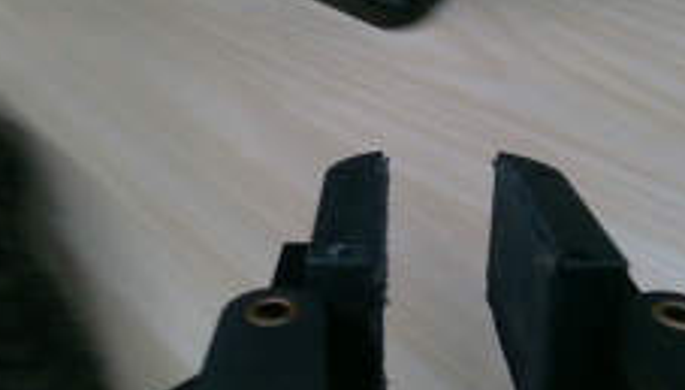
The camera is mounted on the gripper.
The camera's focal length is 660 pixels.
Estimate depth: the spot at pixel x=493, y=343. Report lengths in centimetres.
16.8

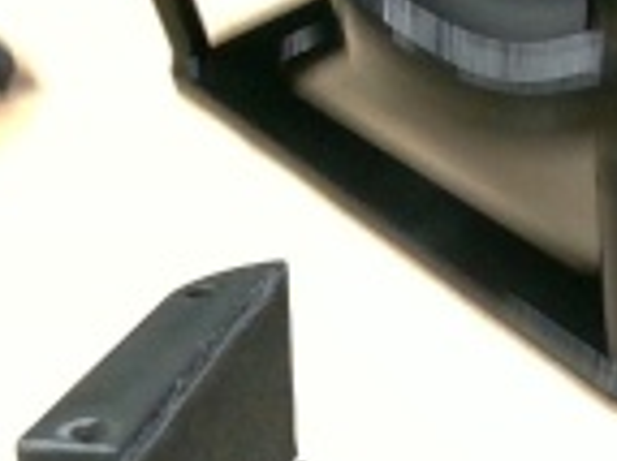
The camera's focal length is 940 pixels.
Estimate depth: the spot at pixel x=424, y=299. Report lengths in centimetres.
29.1

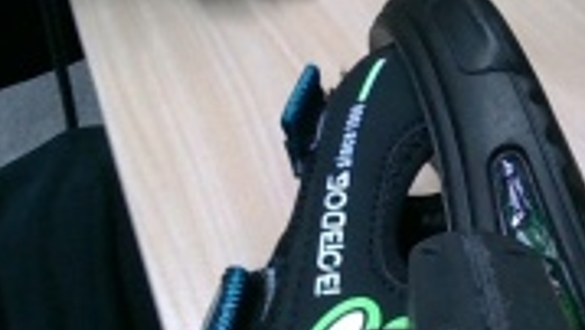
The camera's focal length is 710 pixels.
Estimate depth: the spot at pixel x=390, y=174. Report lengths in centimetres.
14.1

